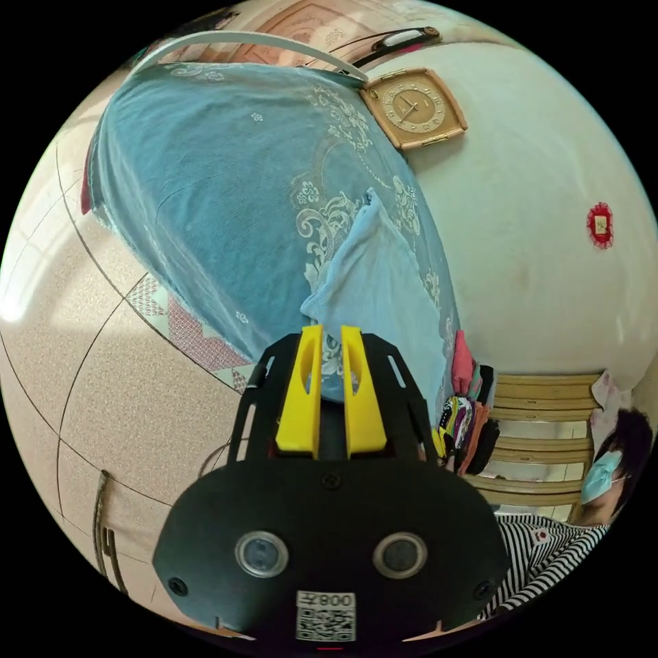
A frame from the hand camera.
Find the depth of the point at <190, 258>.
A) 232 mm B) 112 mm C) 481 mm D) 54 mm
A

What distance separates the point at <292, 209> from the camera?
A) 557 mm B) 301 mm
B

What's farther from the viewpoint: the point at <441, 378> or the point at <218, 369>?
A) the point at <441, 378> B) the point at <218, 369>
A

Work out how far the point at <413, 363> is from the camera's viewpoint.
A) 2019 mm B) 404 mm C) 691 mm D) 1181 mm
C

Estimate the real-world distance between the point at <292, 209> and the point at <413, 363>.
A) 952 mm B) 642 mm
B

